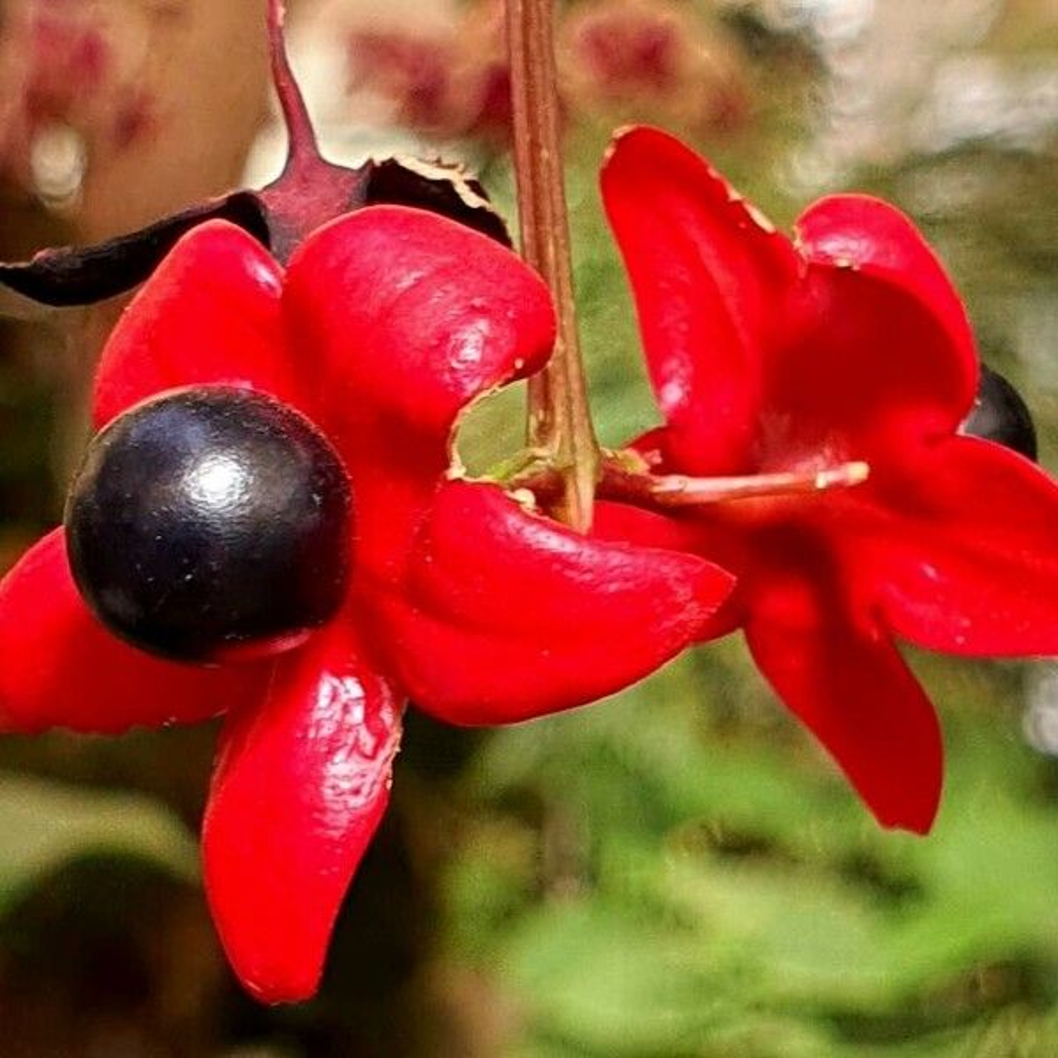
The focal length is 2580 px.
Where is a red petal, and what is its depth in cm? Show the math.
Position in the image: (298, 812)
Edge pixels: (253, 991), (341, 625)
Size in pixels = √((341 − 253)² + (991 − 625)²) = 376 px
Physical size ≈ 1.1 cm
Distance = focal length × physical size / size in pixels = 2580 × 1.1 / 376 = 7.5 cm
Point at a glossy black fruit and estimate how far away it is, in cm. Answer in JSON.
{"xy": [210, 524], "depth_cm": 7.0}
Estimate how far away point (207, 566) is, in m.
0.071
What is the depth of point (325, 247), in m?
0.075
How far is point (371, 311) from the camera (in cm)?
7.5
